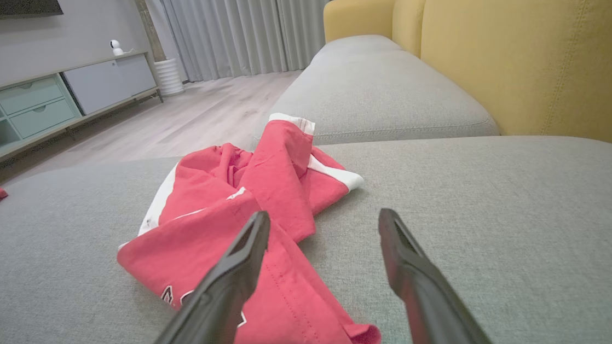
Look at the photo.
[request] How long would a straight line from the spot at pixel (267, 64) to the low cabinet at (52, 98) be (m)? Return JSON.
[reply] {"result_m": 2.37}
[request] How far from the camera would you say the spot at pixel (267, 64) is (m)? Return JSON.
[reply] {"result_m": 3.70}
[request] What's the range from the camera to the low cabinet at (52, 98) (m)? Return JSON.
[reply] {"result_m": 1.89}
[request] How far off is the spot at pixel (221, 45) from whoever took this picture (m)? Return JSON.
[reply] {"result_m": 3.71}
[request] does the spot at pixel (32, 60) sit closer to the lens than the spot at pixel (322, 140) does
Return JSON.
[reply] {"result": false}
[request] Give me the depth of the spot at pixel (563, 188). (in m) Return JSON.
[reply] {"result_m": 0.24}
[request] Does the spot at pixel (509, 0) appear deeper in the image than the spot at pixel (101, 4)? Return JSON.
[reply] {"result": false}
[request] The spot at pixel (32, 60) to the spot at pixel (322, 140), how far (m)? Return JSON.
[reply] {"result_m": 2.67}
